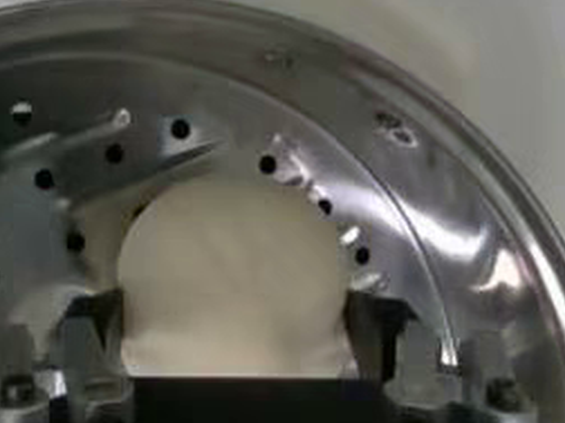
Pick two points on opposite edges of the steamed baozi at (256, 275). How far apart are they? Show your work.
Physical size ≈ 7.4 cm
Edges: (117, 275), (350, 275)
Apparent size = 350 - 117 = 233 px
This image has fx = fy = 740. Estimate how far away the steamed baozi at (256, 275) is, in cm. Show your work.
Distance = focal length · physical size / apparent size = 740 · 7.4 / 233 = 23.5 cm
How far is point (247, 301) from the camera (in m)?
0.226
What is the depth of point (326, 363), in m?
0.227
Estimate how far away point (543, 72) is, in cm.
48.7
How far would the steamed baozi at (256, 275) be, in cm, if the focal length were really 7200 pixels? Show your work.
Distance = focal length · physical size / apparent size = 7200 · 7.4 / 233 = 228.7 cm
